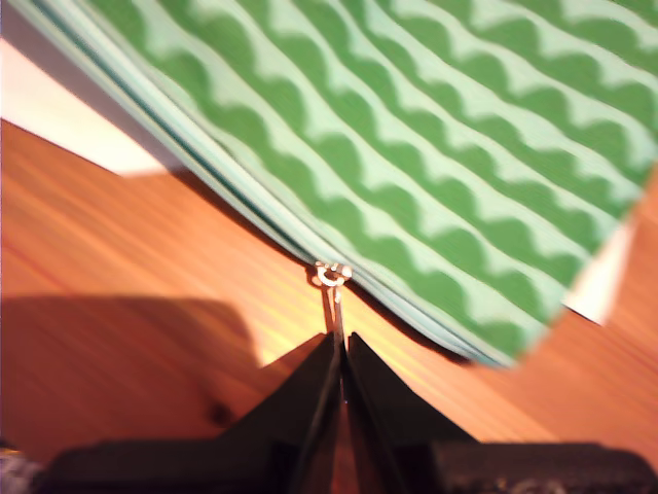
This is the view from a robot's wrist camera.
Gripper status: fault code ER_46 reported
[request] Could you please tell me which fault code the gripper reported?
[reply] The gripper reported fault code ER_46.
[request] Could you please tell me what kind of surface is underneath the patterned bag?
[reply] A wooden surface.
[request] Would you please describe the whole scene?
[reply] A green bag with a wavy pattern and a pale zipper lies on a wooden surface, with something white showing at its edges. Dark gripper fingers reach in from the bottom of the view, with their tips by the zipper pull. A shadow falls across the wood on the left.
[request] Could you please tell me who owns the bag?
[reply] I'm sorry, but I can't tell who owns the bag from this photo.
[request] What distance is the wooden counter at (124,236) from the camera at?
[reply] 137 mm
